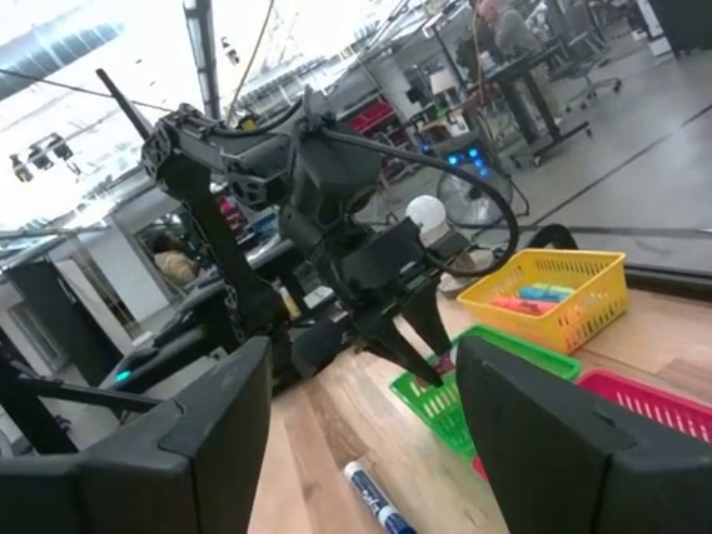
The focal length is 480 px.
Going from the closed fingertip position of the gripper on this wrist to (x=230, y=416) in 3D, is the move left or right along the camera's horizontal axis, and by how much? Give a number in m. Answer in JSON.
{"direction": "left", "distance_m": 0.021}

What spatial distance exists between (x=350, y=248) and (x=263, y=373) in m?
0.31

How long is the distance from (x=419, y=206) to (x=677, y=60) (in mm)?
5145

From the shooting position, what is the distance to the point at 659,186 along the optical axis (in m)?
2.86

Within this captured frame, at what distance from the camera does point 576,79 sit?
13.931ft

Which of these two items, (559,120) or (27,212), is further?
(559,120)

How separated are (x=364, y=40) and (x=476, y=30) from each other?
36.55 inches

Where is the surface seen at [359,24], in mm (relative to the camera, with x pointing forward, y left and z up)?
(3927, -22, 1976)

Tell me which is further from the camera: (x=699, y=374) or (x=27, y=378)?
(x=27, y=378)

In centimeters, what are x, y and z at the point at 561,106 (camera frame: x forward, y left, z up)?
(429.2, -176.1, 138.9)

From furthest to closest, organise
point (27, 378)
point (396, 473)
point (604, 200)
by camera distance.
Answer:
point (604, 200)
point (27, 378)
point (396, 473)

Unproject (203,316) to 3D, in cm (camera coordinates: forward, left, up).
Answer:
(121.6, 39.4, -12.8)

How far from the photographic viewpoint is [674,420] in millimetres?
293

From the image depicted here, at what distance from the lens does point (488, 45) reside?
4060 millimetres

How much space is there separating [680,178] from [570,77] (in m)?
1.79

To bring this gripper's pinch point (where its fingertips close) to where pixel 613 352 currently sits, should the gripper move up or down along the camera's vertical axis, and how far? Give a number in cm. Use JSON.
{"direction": "down", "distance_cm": 5.6}

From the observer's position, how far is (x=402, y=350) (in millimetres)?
413

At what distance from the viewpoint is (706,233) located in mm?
2182

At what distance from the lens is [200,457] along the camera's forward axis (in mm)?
60

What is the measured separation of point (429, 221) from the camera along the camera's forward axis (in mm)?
704

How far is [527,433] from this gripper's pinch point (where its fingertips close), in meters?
0.04

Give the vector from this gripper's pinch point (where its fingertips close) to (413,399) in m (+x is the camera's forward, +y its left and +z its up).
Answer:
(0.366, -0.053, -0.111)

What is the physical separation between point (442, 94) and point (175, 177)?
386.0 cm

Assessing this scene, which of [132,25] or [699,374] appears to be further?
[132,25]

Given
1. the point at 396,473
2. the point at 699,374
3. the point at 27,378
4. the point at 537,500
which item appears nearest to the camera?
the point at 537,500

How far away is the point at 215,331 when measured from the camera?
3.924 feet

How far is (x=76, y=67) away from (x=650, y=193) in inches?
145.78
